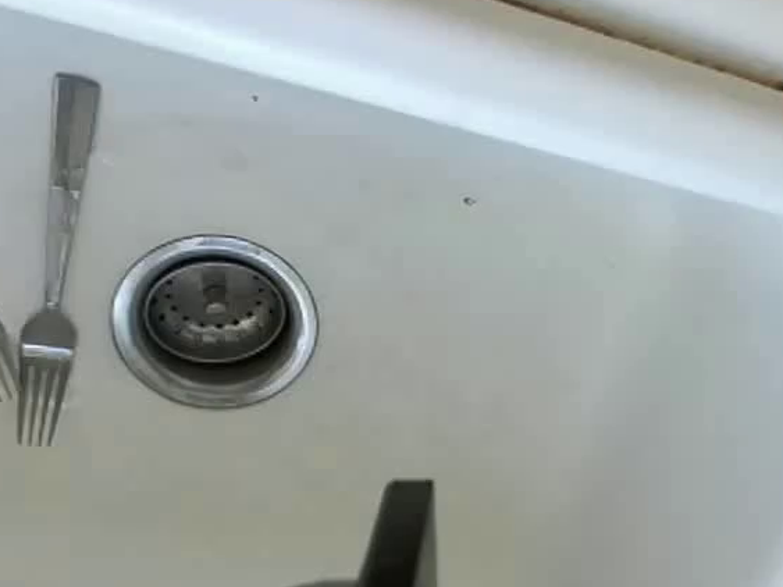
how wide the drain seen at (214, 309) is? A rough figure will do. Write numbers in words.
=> eleven centimetres
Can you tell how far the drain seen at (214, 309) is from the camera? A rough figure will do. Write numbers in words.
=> fifty-nine centimetres
